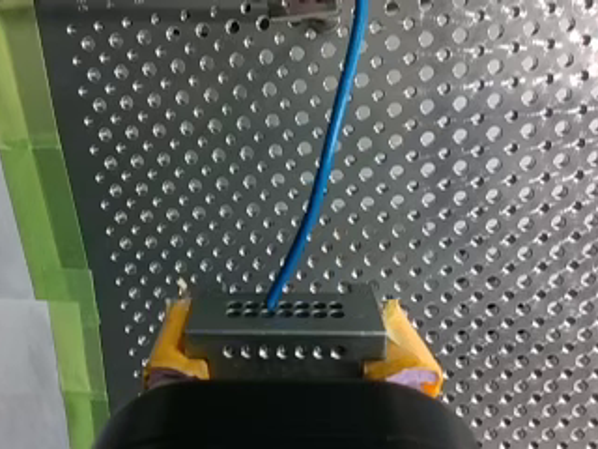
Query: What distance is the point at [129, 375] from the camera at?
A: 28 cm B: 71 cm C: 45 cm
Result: C: 45 cm
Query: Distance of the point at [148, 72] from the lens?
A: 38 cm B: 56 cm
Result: A: 38 cm
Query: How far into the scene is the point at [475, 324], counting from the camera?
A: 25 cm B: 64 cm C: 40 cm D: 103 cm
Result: C: 40 cm
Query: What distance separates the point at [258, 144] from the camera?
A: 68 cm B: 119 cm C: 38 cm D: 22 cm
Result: C: 38 cm
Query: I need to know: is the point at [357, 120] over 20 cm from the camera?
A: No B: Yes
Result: B: Yes
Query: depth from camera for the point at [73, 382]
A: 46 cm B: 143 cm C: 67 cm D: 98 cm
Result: A: 46 cm
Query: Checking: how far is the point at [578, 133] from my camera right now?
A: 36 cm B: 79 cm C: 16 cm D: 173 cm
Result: A: 36 cm
